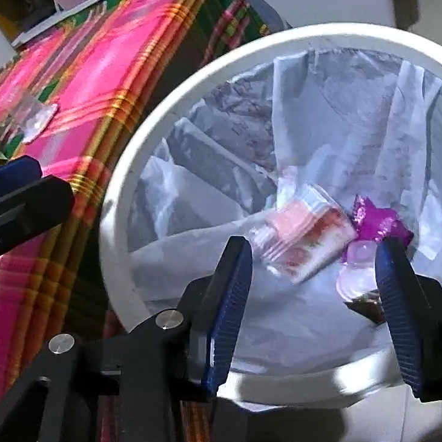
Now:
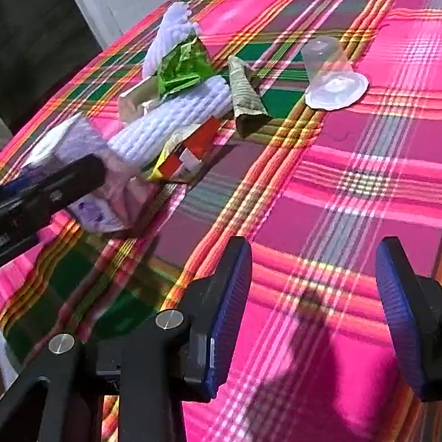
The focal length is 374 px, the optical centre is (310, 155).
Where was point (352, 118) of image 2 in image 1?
[40, 142]
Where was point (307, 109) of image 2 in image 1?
[23, 145]
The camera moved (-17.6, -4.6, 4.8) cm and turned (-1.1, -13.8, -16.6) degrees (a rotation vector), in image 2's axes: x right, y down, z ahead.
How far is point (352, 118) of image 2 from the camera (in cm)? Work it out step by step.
Same point in image 1: (40, 142)
Lens distortion: too large to triangulate
Estimated depth ~ 25.0 cm
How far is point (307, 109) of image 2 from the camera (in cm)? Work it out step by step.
Same point in image 1: (23, 145)
Lens distortion: too large to triangulate
Estimated depth ~ 27.2 cm
